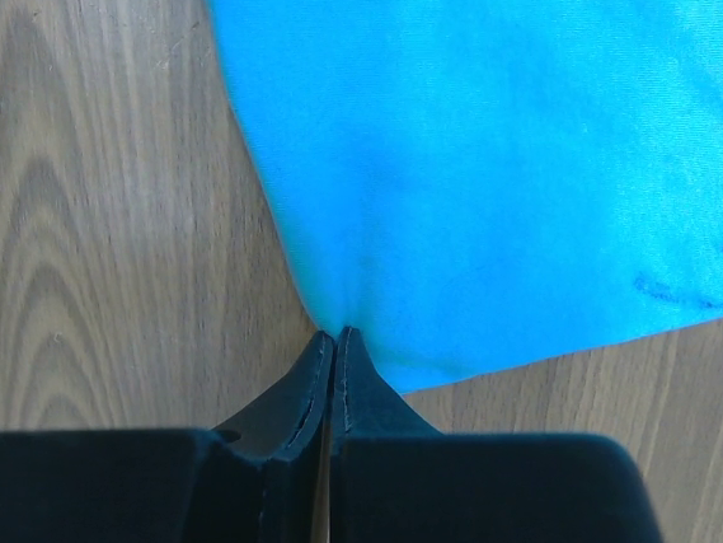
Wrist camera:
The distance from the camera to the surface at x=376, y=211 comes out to 14.3cm.
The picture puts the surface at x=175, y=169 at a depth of 13.7cm.
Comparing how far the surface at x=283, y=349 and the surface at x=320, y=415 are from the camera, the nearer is the surface at x=320, y=415.
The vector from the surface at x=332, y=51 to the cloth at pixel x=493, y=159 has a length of 5.3cm.
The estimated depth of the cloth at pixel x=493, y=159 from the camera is 14.2cm.
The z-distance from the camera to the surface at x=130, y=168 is 13.6cm.
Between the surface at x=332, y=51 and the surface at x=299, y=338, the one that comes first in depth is the surface at x=332, y=51.
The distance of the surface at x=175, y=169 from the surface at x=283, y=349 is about 6.1cm.
